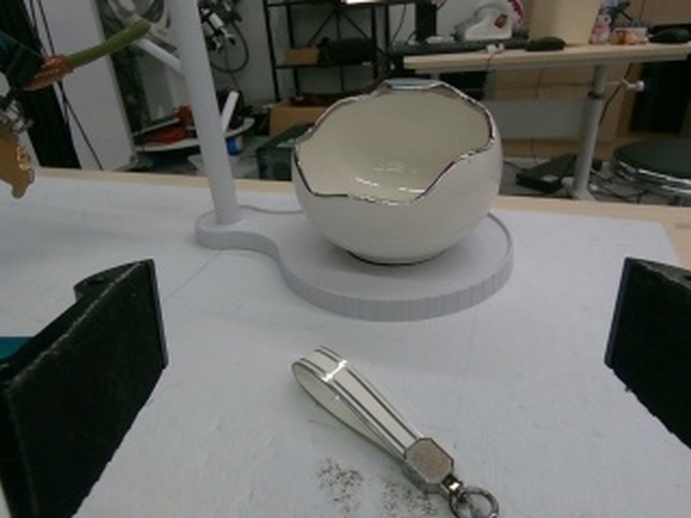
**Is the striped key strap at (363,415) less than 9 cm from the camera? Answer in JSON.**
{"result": false}

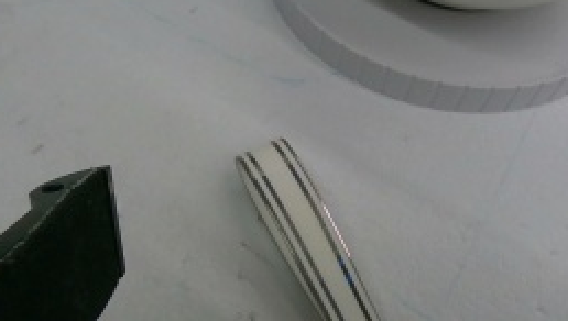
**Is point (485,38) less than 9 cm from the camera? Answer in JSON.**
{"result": false}

